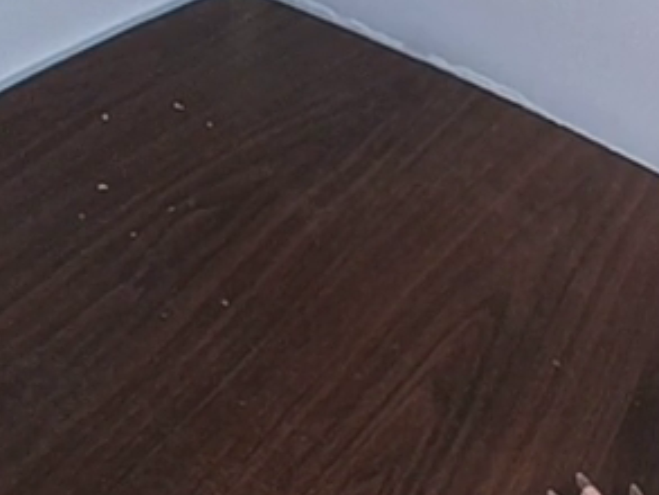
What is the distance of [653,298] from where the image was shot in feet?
1.60

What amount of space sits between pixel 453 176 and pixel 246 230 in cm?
16.9

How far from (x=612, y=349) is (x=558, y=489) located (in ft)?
0.39

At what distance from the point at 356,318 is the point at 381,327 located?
0.02m

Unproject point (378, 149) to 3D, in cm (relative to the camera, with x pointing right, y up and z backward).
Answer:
(3.7, 7.5, -57.7)

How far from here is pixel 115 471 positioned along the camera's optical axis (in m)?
0.35

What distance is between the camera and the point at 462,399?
16.07 inches

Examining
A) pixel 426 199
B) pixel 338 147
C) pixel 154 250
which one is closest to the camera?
pixel 154 250

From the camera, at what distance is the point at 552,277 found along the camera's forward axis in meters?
0.49

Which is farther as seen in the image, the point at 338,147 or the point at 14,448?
the point at 338,147

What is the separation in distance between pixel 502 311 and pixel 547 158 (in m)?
0.19

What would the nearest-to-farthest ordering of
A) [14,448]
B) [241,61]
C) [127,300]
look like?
1. [14,448]
2. [127,300]
3. [241,61]

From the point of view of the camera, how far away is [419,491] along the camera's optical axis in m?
0.36

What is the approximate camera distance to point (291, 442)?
1.233ft

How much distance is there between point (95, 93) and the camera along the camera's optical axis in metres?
0.59

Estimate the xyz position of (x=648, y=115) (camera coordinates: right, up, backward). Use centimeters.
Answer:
(29.0, 12.5, -64.6)

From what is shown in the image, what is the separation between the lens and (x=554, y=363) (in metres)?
0.43

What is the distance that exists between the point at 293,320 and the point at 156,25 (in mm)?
385

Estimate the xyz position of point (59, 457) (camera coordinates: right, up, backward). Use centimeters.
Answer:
(-13.7, -10.1, -35.3)

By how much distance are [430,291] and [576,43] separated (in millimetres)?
326

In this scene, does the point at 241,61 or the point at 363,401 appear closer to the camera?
the point at 363,401

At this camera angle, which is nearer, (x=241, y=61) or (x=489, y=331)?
(x=489, y=331)

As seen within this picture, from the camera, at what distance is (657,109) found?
637 millimetres
